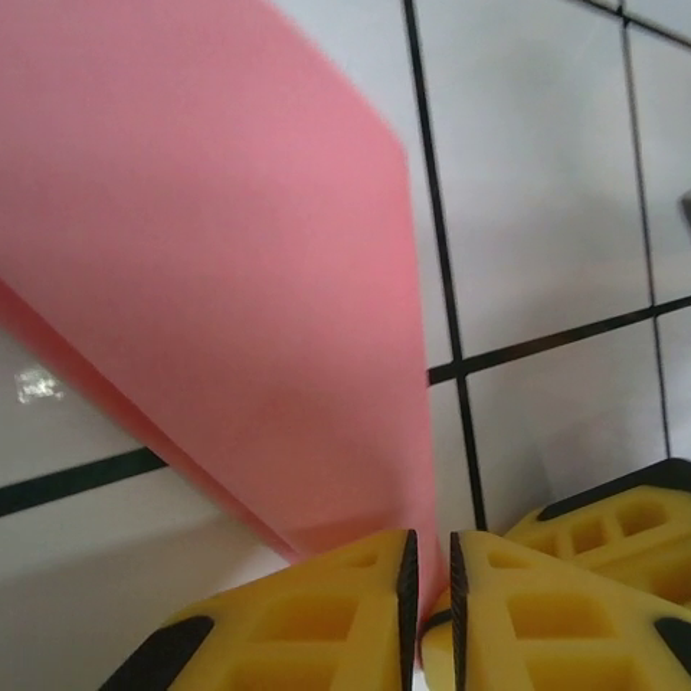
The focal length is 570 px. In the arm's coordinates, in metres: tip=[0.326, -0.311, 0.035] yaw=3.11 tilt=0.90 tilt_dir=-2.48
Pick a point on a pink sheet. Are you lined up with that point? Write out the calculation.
Pink sheet: pixel (190, 226)
Going straight down, the gripper lands at: (347, 529)
Gap right in the picture ≈ -0.033 m
Gap up in the picture ≈ 0.054 m
Picture right, in the arm's axes = (cos(yaw), sin(yaw)) = (cos(3.11), sin(3.11)) = (-1.000, 0.032)
Picture up, in the arm's axes = (-sin(yaw), cos(yaw)) = (-0.032, -1.000)
Move = gap right · picture right + gap up · picture up = -0.033 · (-1.000, 0.032) + 0.054 · (-0.032, -1.000) = (0.031, -0.055) m
Goal = tip + move = (0.326, -0.311) + (0.031, -0.055) = (0.357, -0.366) m
Distance to move = √(0.031² + (-0.055)²) = 0.063 m
Lined up (within 0.02 m)? 0.063 ≥ 0.02, so no
